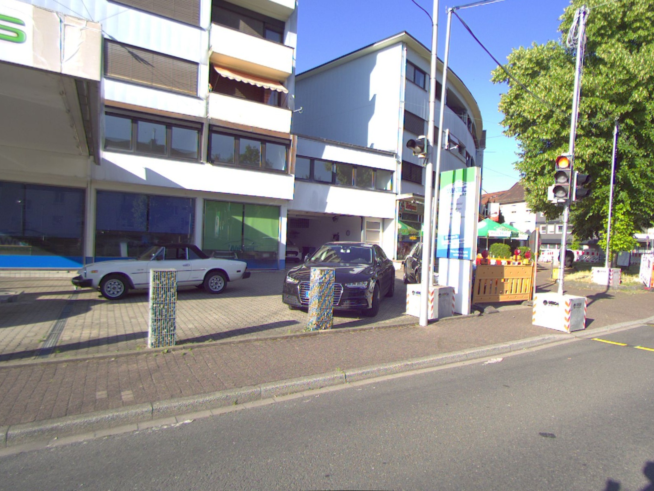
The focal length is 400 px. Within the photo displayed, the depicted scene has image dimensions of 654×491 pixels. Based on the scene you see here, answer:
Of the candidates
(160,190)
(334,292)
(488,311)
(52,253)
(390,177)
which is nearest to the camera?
(334,292)

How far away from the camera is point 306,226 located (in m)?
26.6

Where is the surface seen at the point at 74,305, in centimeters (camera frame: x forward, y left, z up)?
(843, 506, -115)

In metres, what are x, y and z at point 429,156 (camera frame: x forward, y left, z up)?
(7.26, -1.88, 1.56)

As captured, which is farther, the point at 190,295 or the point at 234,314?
the point at 190,295

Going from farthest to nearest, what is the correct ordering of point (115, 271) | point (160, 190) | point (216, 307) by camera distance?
point (160, 190)
point (115, 271)
point (216, 307)

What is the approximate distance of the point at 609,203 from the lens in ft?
52.9

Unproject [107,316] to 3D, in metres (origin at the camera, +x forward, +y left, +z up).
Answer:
(7.05, 3.70, -1.15)

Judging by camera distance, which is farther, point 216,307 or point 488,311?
point 488,311

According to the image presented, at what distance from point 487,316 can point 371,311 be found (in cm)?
239

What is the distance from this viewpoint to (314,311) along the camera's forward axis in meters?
6.53

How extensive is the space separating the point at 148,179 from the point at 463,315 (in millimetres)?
12285

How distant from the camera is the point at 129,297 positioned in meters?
9.43

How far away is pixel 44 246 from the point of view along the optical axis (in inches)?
566

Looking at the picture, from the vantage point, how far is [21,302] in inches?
343

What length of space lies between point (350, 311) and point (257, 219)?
10.6m

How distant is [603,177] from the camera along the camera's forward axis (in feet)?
52.9

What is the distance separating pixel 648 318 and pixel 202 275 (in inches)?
429

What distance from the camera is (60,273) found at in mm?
14010

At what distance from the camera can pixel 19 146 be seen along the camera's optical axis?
13365 millimetres

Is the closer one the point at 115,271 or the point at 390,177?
the point at 115,271

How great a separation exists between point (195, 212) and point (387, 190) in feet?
32.1

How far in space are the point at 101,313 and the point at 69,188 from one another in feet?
29.9
